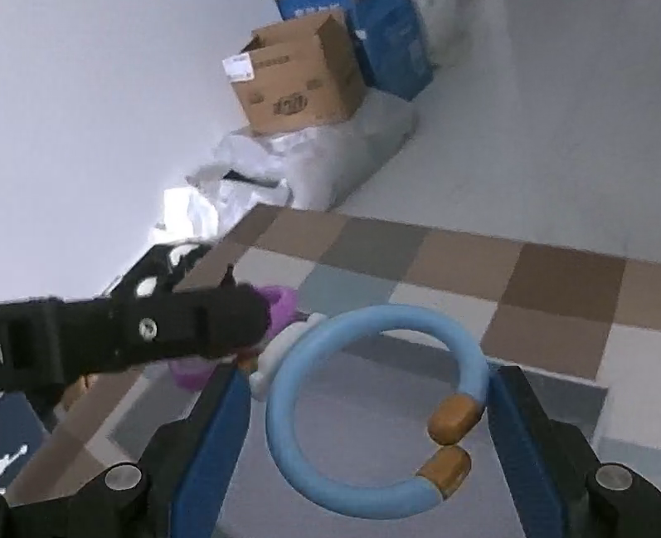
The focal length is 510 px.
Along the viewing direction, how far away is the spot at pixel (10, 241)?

0.896 m

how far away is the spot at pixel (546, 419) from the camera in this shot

0.091 m

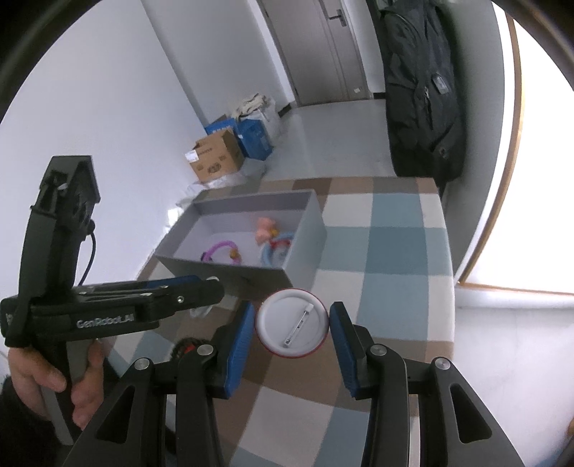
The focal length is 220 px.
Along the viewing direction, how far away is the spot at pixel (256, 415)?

0.145 m

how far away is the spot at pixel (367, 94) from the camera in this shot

1.824 m

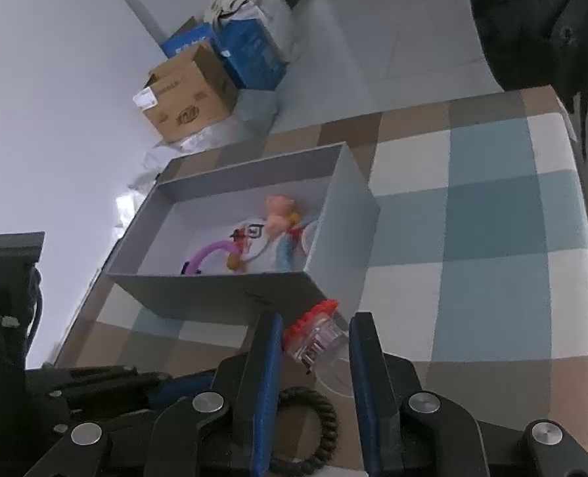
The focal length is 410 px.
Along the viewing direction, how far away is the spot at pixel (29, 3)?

0.875 m

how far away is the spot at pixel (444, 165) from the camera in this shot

0.277 m

